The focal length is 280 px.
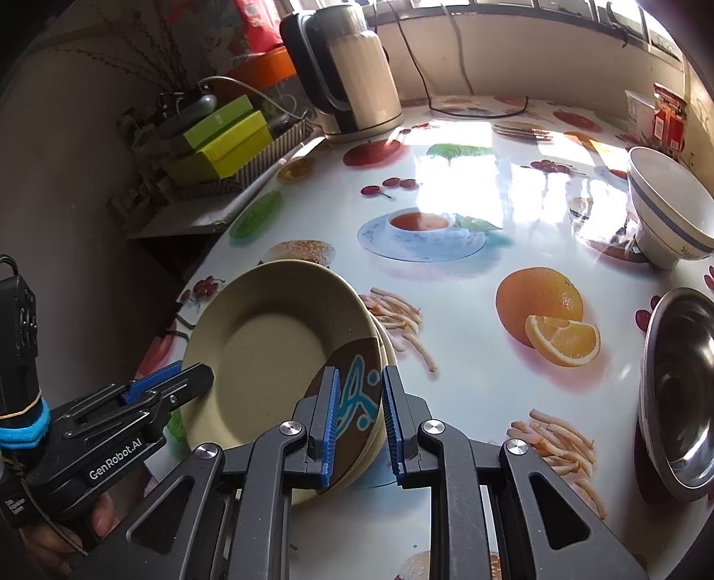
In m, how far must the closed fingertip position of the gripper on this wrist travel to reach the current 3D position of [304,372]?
0.032

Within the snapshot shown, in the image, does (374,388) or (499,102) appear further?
(499,102)

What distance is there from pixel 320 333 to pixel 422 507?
0.362 feet

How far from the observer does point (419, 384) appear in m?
0.150

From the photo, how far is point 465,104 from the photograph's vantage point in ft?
1.254

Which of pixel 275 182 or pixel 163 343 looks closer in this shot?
pixel 163 343

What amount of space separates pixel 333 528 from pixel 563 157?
41.1 centimetres

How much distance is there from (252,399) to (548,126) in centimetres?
49.5

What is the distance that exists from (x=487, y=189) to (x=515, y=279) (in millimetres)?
111

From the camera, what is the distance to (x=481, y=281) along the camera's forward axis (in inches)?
6.86

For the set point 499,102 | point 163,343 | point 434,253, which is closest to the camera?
point 434,253

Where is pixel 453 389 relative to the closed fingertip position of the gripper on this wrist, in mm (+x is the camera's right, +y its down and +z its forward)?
(53, 12, 13)

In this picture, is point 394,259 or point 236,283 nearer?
point 236,283

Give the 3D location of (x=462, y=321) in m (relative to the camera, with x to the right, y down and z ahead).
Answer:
(0.066, 0.012, 0.163)

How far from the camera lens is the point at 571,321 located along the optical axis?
0.135 meters

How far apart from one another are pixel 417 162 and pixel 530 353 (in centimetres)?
24.7

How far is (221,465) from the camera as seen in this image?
62 mm

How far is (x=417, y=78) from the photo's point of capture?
1.488ft

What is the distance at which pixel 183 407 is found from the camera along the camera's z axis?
0.493ft

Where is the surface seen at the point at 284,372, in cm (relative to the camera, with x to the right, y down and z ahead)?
(-4.0, 3.9, 14.7)

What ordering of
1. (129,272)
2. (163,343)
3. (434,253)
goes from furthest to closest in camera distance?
1. (129,272)
2. (163,343)
3. (434,253)

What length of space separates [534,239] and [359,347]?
0.162 metres

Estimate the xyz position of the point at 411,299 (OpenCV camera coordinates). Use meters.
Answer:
(0.038, -0.002, 0.185)

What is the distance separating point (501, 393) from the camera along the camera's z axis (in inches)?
5.14

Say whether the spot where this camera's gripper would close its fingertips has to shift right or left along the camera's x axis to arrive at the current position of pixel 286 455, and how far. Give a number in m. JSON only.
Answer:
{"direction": "left", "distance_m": 0.022}

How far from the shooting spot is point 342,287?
0.464 feet

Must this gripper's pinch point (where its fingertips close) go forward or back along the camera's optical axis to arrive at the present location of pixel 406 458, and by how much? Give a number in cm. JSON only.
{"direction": "back", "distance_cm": 6.0}
